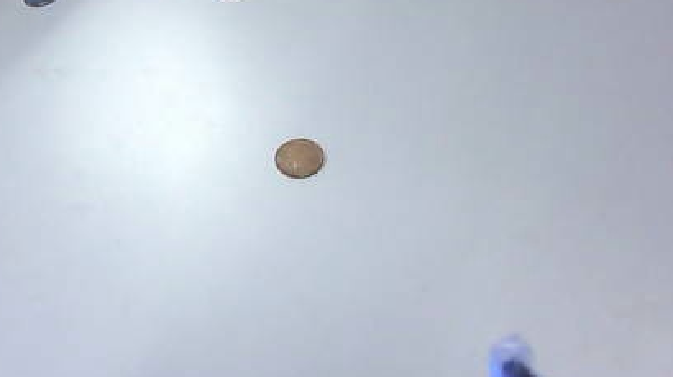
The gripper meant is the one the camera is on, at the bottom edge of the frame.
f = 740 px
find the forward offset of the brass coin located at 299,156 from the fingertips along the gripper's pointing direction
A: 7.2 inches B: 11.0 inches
A
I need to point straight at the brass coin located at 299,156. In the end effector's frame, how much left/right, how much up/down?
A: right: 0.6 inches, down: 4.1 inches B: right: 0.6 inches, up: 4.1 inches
A
